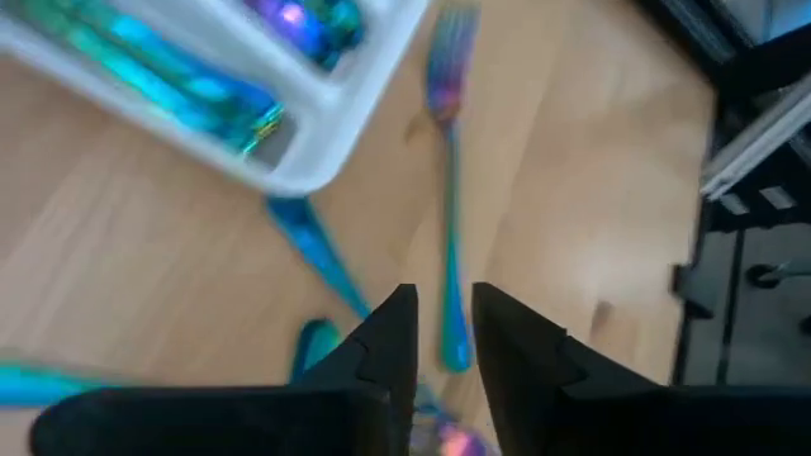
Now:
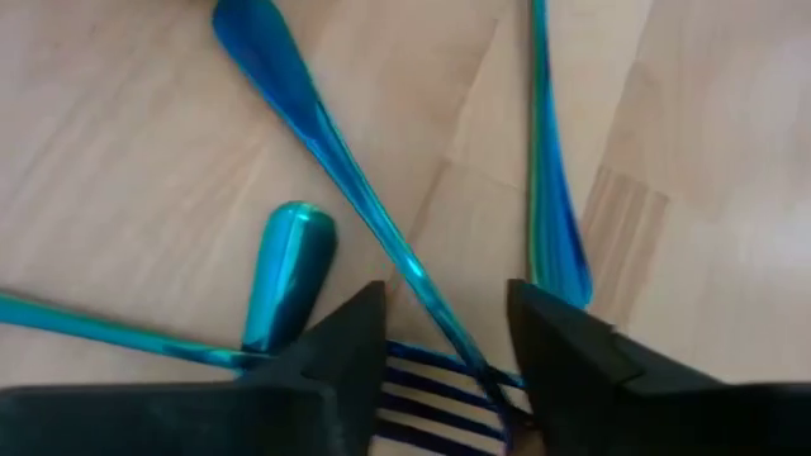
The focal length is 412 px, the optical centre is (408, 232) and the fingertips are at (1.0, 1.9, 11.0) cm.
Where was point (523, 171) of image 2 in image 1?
[437, 293]
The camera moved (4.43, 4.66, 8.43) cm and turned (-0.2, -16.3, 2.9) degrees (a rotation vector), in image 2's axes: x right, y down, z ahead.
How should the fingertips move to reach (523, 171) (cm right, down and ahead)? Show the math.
In image 1: (437, 293)
Lens distortion: small
Without the rotation = (437, 293) rotated by (0.2, 16.3, -2.9) degrees = (564, 291)
Parallax in y = 291 - 171 = 120 px
Pixels from centre = 291 - 232 = 59 px
Depth = (focal length · move down - pixels from centre · move ahead) / parallax = (412 · 4.66 - 59 · 8.43) / 120 = (1919.92 - 497.37) / 120 = 1422.55 / 120 = 11.9 cm
Right of the camera = (x - centre x) · depth / focal length = (523 - 408) · 11.9 / 412 = 3.3 cm
Down from the camera = (y - centre y) · depth / focal length = (171 - 232) · 11.9 / 412 = -1.8 cm
From the fingertips = (right, down, depth) - fingertips = (3.3, -1.8, 11.9) - (1.0, 1.9, 11.0) = (2.3, -3.7, 0.9) cm
Between the fingers? no
